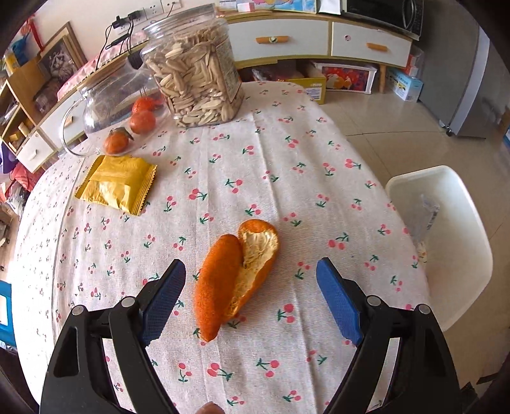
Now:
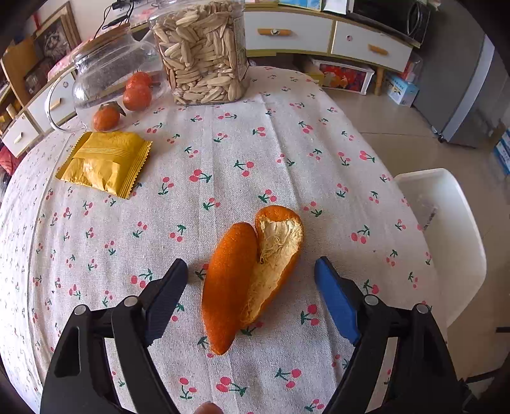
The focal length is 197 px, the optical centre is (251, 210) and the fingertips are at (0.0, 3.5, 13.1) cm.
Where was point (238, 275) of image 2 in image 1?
[223, 278]
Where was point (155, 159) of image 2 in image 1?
[160, 181]
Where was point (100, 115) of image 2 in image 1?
[110, 140]
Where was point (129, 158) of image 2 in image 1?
[138, 180]
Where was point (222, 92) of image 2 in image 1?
[215, 114]
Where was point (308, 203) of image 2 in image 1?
[288, 214]
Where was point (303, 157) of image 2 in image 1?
[286, 171]
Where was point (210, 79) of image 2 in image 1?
[204, 103]
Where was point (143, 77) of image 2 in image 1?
[146, 103]
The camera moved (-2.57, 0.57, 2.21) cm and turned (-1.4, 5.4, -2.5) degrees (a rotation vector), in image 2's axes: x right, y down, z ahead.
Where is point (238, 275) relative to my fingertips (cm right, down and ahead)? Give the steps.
Same point in image 1: (223, 278)
Lens distortion: small
Corrected for the turn = (223, 278) rotated by (1.4, -5.4, 2.5) degrees = (201, 272)
Parallax in x = 201 − 238 = -37 px
Pixels from centre = 201 − 251 = -50 px
Depth = (focal length × move right − pixels from centre × move ahead) ÷ parallax = (197 × (-2.57) − (-50) × 2.21) ÷ (-37) = (-506.29 − (-110.5)) ÷ (-37) = -395.79 ÷ (-37) = 10.7 cm
Right of the camera ≈ -0.7 cm
Down from the camera ≈ 3.7 cm
From the fingertips = (right, down, depth) − fingertips = (-0.7, 3.7, 10.7) − (0.0, 3.5, 13.1) = (-0.7, 0.2, -2.4) cm
Is that point where the fingertips would close? yes
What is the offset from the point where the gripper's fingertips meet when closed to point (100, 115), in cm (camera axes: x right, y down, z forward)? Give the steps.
Same point in image 1: (110, 140)
Lens distortion: too large to triangulate
Depth by eye ≈ 16.9 cm
Right of the camera ≈ -18.9 cm
Down from the camera ≈ -11.9 cm
From the fingertips = (right, down, depth) − fingertips = (-18.9, -11.9, 16.9) − (0.0, 3.5, 13.1) = (-18.9, -15.4, 3.8) cm
Is that point where the fingertips would close? no
